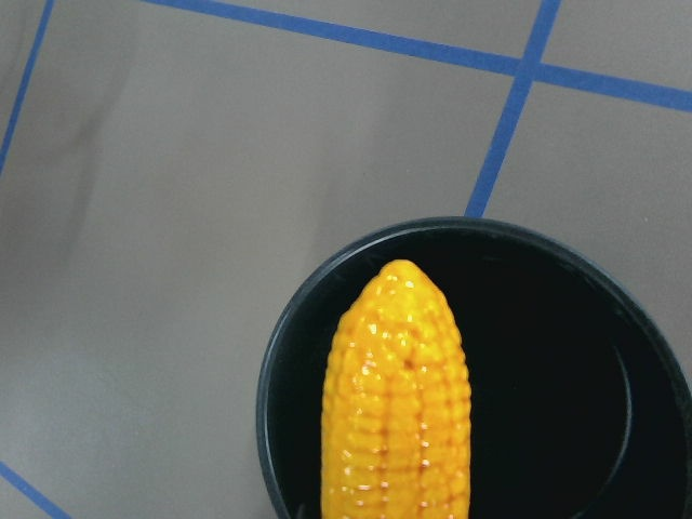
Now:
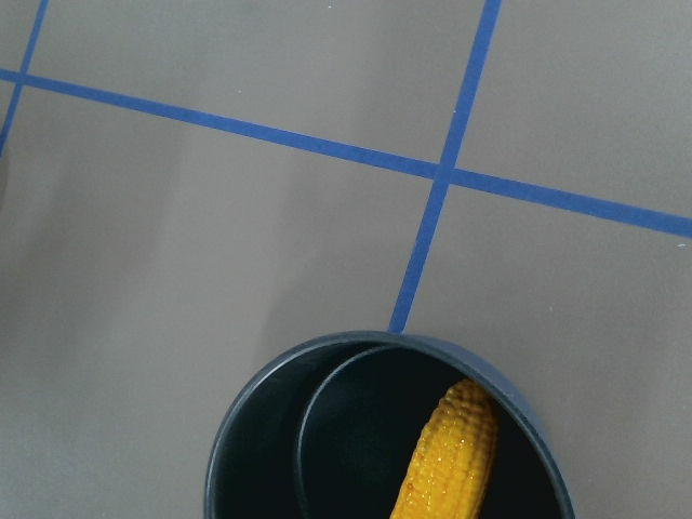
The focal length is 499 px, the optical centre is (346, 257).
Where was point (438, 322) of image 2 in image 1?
hidden
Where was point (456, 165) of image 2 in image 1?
[542, 60]
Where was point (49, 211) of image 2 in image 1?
[82, 118]
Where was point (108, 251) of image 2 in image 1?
[145, 160]
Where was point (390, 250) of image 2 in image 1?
[461, 155]
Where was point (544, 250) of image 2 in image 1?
[641, 154]
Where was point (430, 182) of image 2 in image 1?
[511, 79]
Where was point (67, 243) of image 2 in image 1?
[101, 153]
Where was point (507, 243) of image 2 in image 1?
[598, 147]
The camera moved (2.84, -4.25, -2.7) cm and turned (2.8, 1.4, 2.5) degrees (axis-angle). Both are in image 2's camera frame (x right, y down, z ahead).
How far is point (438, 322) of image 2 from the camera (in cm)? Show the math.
In image 1: hidden, so can't triangulate
Estimated depth: about 30.2 cm
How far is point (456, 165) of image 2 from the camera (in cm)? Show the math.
In image 1: (542, 60)
Lens distortion: small
Corrected for the turn = (542, 60) rotated by (-2.8, -1.4, -2.5) degrees = (517, 81)
Shift in y = 81 - 165 = -84 px
Pixels from centre = 81 - 257 = -176 px
Depth = (focal length * move down - pixels from centre * move ahead) / shift = (499 * (-4.25) - (-176) * (-2.7)) / (-84) = (-2120.75 - 475.2) / (-84) = -2595.95 / (-84) = 30.9 cm
